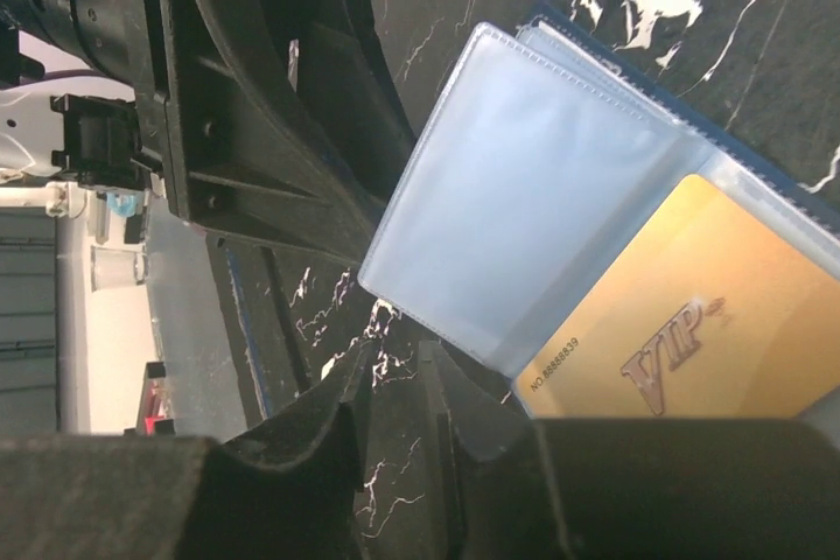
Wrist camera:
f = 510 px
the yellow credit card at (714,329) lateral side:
right
